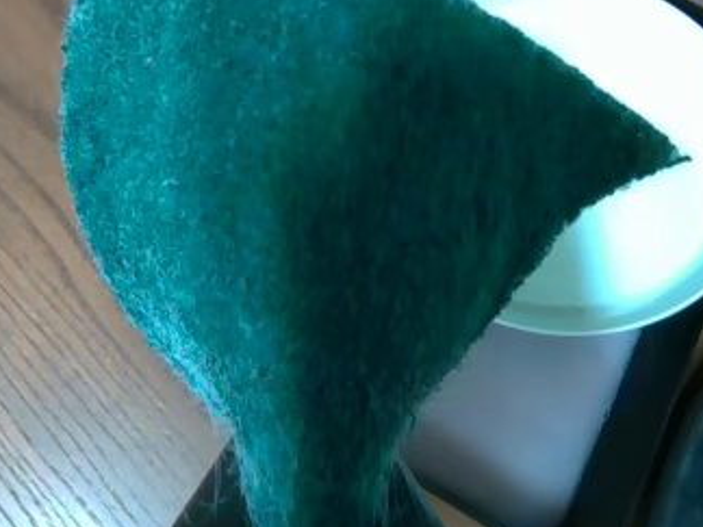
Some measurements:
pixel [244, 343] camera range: 6.6 centimetres
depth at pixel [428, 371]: 7.0 centimetres
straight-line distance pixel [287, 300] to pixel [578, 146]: 3.2 centimetres
